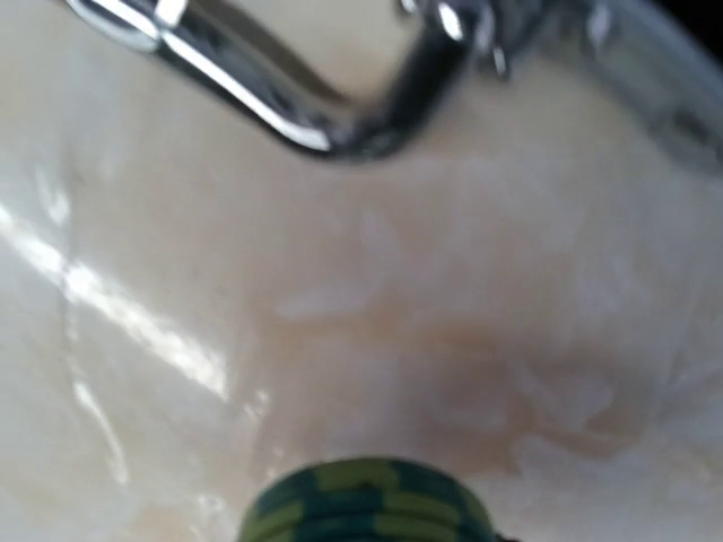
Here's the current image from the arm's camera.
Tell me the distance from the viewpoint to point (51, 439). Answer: 11.4 cm.
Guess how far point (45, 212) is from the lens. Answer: 10.3 cm.
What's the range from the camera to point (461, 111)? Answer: 9.9 cm.
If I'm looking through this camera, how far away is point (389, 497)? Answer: 6.9 cm.
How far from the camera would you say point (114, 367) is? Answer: 11.0 cm.
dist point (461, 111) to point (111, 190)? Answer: 6.6 cm.
